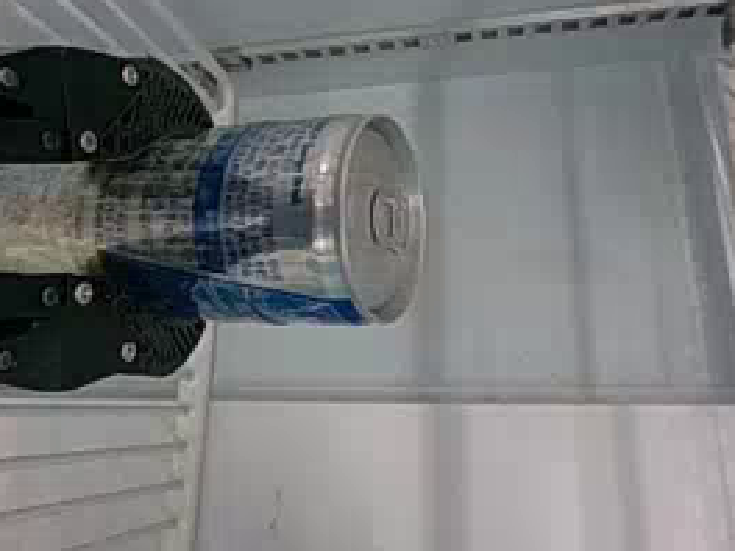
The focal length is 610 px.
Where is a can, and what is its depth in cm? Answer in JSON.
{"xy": [254, 224], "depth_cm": 13.9}
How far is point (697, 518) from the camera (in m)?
0.252
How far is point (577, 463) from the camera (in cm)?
26.9
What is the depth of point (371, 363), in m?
0.316
